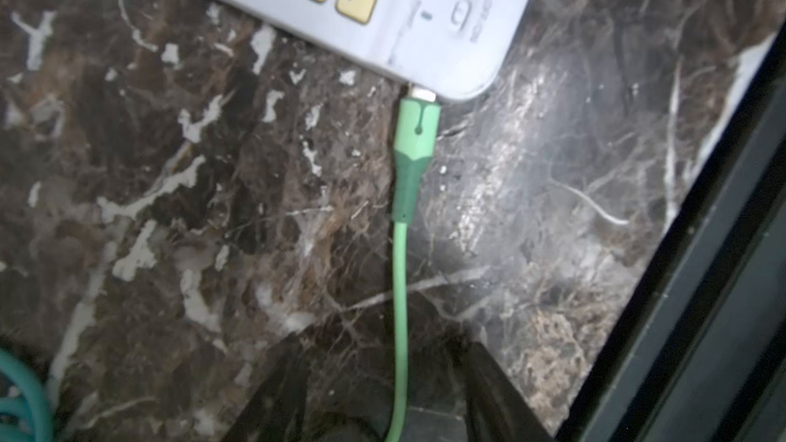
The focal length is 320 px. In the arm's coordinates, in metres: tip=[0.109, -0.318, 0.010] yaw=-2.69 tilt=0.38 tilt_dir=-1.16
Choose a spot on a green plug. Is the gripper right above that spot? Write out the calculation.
Green plug: at (420, 114)
Where the gripper would land: (383, 355)
Error right in the picture ≈ 0.010 m
Error up in the picture ≈ 0.067 m
Picture right, in the arm's axes = (cos(yaw), sin(yaw)) = (cos(-2.69), sin(-2.69)) = (-0.900, -0.436)
Picture up, in the arm's axes = (-sin(yaw), cos(yaw)) = (0.436, -0.900)
Move = error right × picture right + error up × picture up = 0.010 × (-0.900, -0.436) + 0.067 × (0.436, -0.900) = (0.020, -0.065) m
Goal = tip + move = (0.109, -0.318) + (0.020, -0.065) = (0.129, -0.383) m
Length of the move = √(0.020² + (-0.065)²) = 0.068 m
Lined up (within 0.02 m)? 0.068 ≥ 0.02, so no
